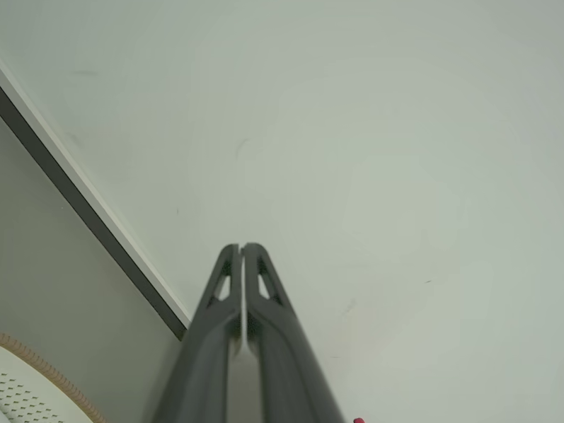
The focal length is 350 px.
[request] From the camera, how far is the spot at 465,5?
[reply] Approximately 0.486 m.
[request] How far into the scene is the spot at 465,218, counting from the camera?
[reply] It's about 0.653 m away.
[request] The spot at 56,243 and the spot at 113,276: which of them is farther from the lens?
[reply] The spot at 113,276 is the more distant one.
